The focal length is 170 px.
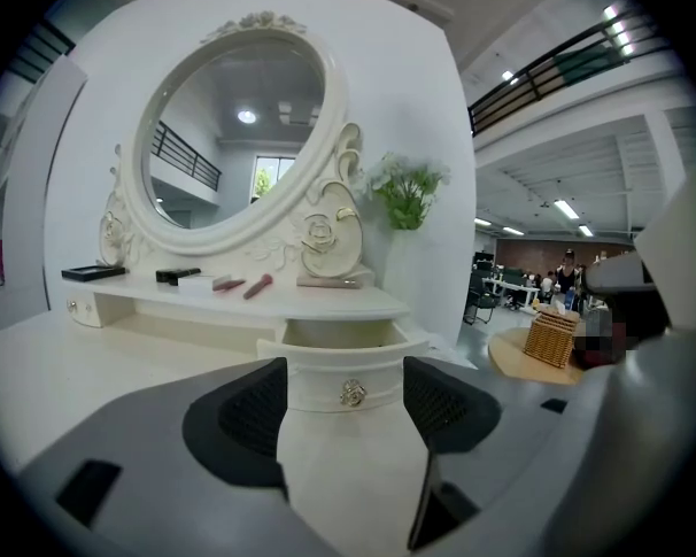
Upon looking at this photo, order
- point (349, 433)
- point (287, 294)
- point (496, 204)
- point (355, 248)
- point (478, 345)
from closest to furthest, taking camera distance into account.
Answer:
point (349, 433), point (287, 294), point (355, 248), point (478, 345), point (496, 204)

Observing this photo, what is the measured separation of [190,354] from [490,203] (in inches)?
184.43

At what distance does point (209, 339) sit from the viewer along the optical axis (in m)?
0.22

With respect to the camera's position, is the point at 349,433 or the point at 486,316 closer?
the point at 349,433

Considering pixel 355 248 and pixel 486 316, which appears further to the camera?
pixel 486 316

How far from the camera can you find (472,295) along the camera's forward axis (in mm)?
2863

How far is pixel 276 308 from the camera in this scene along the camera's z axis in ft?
0.63

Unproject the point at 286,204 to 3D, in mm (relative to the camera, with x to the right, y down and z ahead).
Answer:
(-106, -128, 277)

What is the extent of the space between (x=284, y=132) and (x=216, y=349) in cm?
295.8

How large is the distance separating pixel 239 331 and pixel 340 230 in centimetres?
23.9

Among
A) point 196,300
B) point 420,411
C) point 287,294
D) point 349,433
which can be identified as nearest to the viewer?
point 420,411

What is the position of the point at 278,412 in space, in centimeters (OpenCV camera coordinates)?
(-3.5, 6.9, 7.2)

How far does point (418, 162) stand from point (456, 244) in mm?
261

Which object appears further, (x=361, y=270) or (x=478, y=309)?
(x=478, y=309)

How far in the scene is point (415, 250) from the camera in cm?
32.3

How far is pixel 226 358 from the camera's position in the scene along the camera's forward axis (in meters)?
0.20

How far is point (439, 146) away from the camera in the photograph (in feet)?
1.18

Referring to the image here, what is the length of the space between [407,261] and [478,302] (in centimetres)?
338.6

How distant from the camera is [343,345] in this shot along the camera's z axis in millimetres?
229

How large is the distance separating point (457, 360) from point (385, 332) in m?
0.14

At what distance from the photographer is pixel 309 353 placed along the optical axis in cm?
13.6

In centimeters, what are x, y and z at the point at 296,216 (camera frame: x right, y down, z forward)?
(-9.2, -11.2, 29.4)

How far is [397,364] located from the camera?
0.508 feet
